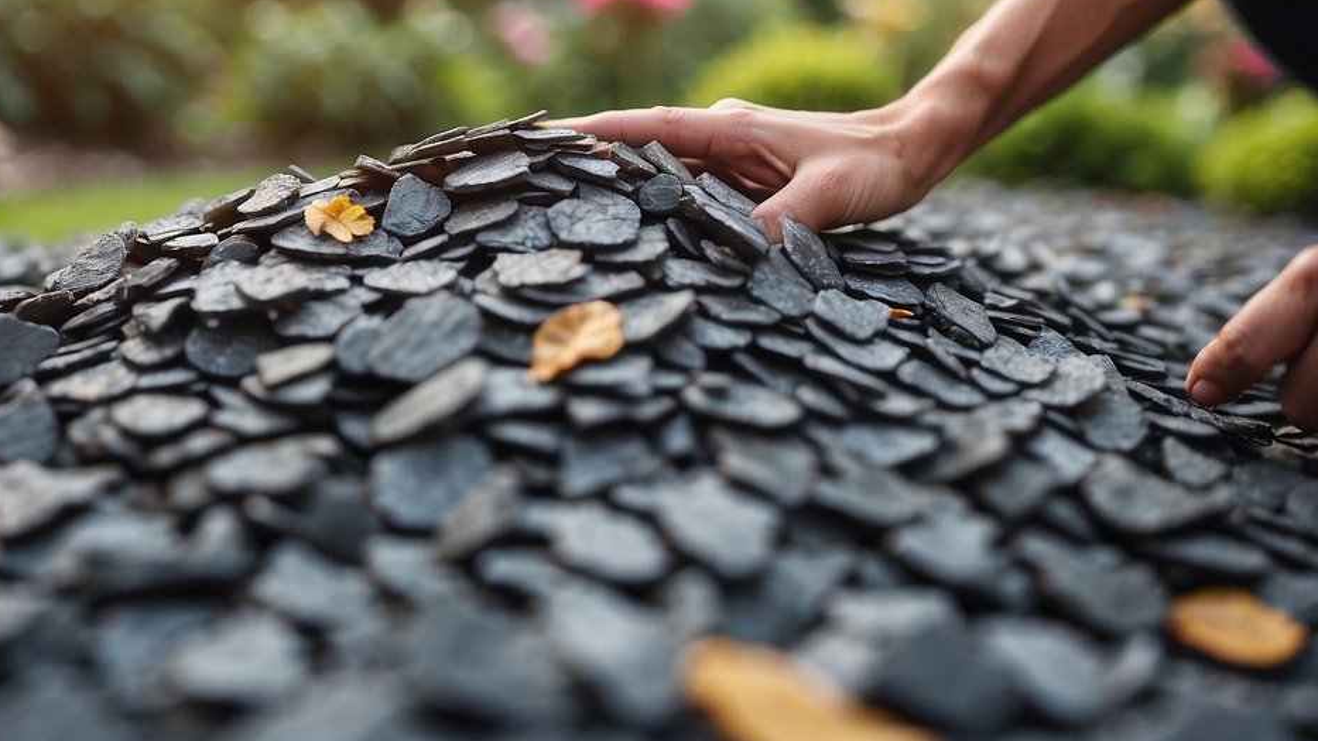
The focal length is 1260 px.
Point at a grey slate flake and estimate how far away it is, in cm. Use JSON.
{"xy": [425, 338], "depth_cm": 48.6}
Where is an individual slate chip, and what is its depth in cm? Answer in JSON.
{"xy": [1144, 498], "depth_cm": 45.2}
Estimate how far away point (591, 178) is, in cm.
58.0
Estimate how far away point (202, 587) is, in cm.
40.1
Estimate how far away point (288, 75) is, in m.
1.751
